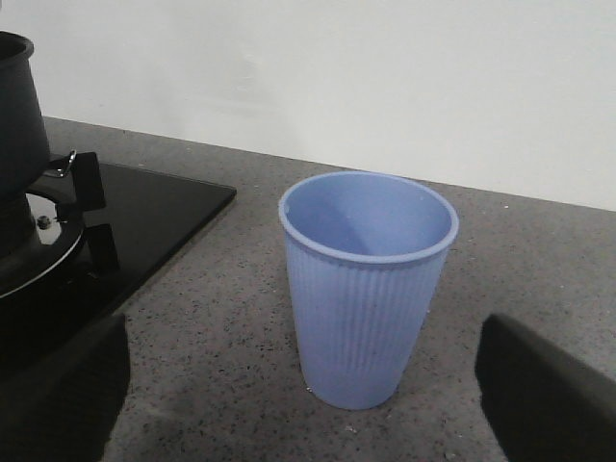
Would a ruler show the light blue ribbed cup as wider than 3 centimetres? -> yes
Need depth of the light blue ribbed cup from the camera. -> 24.9 centimetres
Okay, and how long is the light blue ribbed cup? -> 11.8 centimetres
